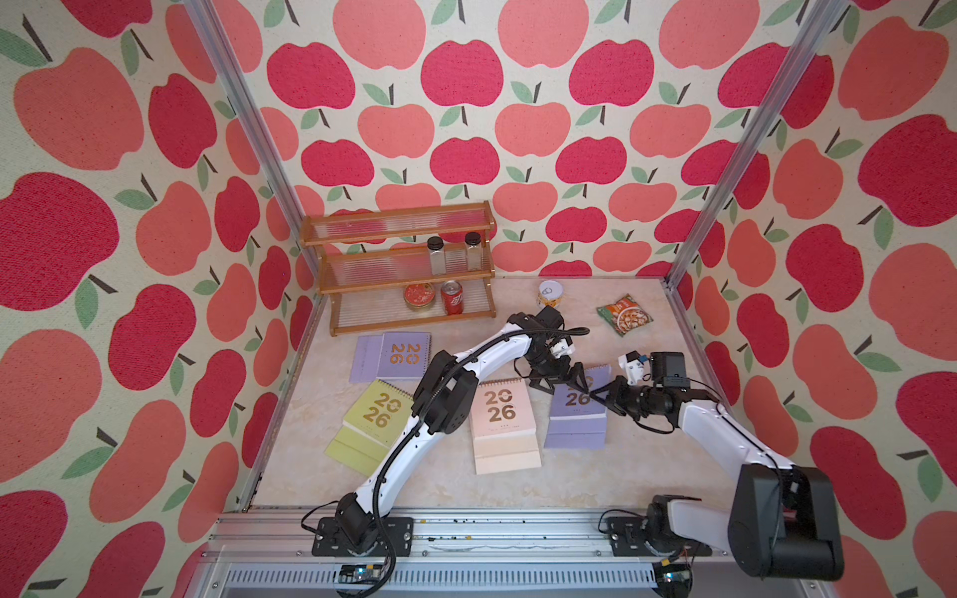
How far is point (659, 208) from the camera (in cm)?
107.0
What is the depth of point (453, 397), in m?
0.621
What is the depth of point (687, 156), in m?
0.954
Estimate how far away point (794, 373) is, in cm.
78.3
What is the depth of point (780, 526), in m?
0.416
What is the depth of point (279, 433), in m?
0.901
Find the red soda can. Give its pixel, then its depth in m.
(453, 292), 1.040 m
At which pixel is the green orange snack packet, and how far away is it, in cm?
(629, 316), 109.4 cm
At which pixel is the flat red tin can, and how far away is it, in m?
(417, 296), 1.116 m
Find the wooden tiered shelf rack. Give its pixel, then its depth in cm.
(395, 266), 117.9 cm
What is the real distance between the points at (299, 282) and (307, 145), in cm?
39.2
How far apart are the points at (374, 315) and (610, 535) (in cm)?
84.3
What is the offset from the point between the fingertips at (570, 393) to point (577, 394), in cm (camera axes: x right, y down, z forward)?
1.1, -0.3, -2.5
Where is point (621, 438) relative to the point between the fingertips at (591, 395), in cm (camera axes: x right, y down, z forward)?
7.9, 10.7, 1.5
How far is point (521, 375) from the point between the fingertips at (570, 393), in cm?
16.6
